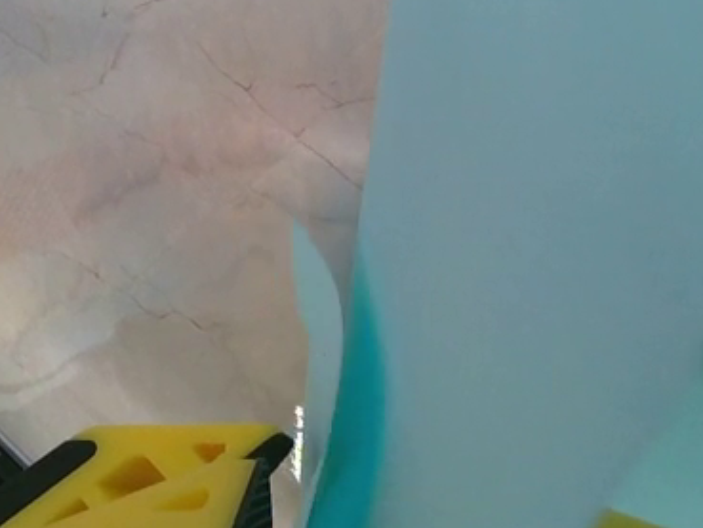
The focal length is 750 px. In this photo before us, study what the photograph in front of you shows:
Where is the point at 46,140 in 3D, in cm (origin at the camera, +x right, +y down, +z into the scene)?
(-9.0, -3.7, 21.7)

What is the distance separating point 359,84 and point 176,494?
7.4 cm

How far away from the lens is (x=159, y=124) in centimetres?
17.3

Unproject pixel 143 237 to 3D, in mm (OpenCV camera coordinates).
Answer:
(-56, -7, 200)

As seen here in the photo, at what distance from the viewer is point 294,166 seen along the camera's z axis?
0.147 meters

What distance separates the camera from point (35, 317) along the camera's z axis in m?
0.285

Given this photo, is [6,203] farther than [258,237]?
Yes

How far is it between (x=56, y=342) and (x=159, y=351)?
0.262 feet

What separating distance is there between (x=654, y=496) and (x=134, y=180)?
13.8cm

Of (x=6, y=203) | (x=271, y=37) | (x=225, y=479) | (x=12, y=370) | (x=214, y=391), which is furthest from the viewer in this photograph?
(x=12, y=370)

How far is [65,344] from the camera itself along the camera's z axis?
27.3 cm

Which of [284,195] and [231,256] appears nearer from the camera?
[284,195]

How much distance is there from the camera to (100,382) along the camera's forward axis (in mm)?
266

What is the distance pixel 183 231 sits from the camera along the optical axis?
18.5 centimetres

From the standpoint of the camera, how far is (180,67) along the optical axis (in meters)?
0.158

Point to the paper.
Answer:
(587,136)

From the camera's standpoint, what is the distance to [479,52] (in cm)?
10.3

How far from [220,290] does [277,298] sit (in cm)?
2.3
